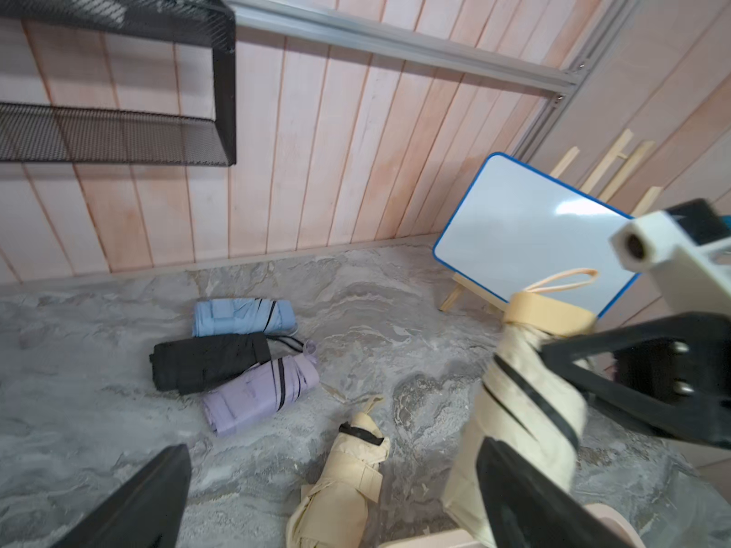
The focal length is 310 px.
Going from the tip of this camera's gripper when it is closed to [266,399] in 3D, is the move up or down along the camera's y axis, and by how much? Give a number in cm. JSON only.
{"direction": "down", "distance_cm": 10.1}

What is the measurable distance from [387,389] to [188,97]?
1.618 ft

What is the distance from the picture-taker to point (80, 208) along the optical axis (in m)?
0.41

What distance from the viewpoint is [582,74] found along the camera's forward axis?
26.77 inches

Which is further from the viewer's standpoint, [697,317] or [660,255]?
[660,255]

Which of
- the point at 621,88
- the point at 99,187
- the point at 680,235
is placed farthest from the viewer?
the point at 621,88

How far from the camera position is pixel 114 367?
38.4 centimetres

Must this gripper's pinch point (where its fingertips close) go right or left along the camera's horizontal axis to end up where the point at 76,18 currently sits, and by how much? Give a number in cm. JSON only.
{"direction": "left", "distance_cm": 22.0}

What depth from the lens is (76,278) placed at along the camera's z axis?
44.5cm

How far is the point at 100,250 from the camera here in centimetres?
45.7

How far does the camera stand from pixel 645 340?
7.65 inches

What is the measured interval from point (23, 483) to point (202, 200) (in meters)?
0.40

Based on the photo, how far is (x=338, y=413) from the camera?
0.45 m

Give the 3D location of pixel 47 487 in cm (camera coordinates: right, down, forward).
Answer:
(-34.0, 21.4, 28.8)

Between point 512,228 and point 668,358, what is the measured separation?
41.4cm

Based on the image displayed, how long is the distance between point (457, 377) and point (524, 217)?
0.943 feet

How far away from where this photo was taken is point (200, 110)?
0.41m

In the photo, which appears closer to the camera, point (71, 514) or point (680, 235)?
point (680, 235)

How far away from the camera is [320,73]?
0.46 metres

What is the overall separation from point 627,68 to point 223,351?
861 mm

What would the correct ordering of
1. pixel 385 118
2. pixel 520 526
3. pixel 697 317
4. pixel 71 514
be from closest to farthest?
1. pixel 520 526
2. pixel 697 317
3. pixel 71 514
4. pixel 385 118

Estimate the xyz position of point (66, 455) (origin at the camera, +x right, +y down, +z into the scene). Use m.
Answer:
(-0.340, 0.193, 0.310)

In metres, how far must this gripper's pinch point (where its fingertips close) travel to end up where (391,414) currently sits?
0.41

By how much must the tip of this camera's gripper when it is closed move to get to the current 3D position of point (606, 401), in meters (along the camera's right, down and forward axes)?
(0.151, 0.018, 0.102)

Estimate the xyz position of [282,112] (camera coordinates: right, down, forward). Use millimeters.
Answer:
(-132, -234, 471)

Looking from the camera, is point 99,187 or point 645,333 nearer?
point 645,333

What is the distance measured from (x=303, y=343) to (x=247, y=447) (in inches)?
6.33
